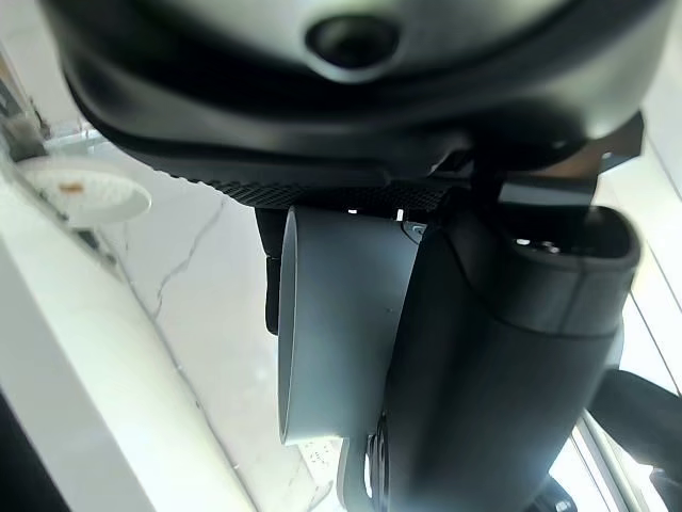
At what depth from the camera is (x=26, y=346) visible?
21.1cm

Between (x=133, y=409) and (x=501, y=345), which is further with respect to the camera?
(x=133, y=409)

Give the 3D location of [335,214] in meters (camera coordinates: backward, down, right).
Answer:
(-0.108, -0.018, -0.007)

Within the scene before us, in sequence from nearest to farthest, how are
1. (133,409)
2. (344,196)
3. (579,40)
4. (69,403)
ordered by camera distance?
(579,40)
(344,196)
(69,403)
(133,409)

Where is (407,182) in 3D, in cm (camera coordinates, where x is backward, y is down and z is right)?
(-9.4, -2.5, 1.5)

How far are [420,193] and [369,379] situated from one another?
0.060 m

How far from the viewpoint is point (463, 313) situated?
6.2 centimetres

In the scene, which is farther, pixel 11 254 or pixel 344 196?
pixel 11 254

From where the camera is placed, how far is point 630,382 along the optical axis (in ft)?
0.382

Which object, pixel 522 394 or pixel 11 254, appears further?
pixel 11 254

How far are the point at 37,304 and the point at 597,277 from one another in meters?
0.308

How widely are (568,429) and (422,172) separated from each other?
5.9 cm

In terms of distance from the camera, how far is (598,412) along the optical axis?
122 millimetres

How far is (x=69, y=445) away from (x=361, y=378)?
0.774 ft

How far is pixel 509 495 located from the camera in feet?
0.237

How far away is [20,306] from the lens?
0.215 meters

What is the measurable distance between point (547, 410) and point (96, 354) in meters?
0.336

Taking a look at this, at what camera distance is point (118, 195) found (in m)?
0.450

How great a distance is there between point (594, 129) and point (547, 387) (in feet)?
0.151

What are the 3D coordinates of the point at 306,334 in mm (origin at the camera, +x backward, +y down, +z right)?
(-93, 19, -15)

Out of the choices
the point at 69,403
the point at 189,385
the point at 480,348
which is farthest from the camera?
the point at 189,385

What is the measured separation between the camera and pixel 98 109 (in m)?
0.050

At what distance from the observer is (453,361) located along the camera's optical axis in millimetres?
65
